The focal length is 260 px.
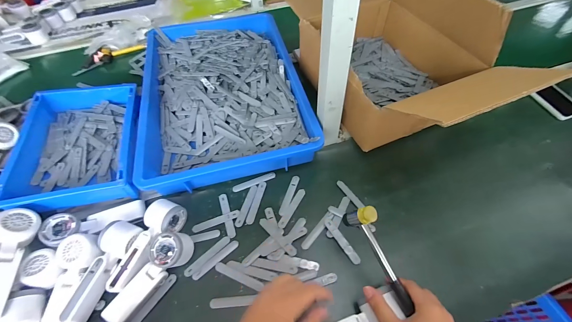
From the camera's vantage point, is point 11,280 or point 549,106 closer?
point 11,280

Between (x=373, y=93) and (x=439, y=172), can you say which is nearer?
(x=439, y=172)

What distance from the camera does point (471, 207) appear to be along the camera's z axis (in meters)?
0.528

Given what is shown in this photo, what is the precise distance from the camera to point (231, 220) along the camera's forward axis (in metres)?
0.527

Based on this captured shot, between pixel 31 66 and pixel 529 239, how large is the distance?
4.755ft

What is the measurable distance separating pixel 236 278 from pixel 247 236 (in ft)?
0.251

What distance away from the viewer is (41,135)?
586 millimetres

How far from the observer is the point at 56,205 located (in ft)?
1.768

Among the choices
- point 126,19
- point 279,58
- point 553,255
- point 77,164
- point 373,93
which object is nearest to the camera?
point 553,255

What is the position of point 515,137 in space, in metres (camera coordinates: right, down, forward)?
(0.554, -0.055, 0.625)

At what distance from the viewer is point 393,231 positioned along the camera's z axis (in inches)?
19.98

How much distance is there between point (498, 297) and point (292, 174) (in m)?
0.428

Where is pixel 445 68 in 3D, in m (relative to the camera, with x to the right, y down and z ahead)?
(0.385, -0.221, 0.629)

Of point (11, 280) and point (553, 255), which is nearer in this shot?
point (11, 280)

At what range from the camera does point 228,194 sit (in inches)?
22.13

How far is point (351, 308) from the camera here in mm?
444

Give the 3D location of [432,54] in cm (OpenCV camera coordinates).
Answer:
(36.3, -26.4, 64.9)

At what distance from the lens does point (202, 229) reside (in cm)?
52.0

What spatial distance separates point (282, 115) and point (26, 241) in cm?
52.9

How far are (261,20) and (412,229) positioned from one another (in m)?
0.752

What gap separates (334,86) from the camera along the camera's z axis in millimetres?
474

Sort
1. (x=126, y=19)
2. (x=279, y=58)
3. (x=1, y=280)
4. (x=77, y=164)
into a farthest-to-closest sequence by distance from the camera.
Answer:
(x=126, y=19)
(x=279, y=58)
(x=77, y=164)
(x=1, y=280)

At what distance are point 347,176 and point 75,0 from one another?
1.266 metres
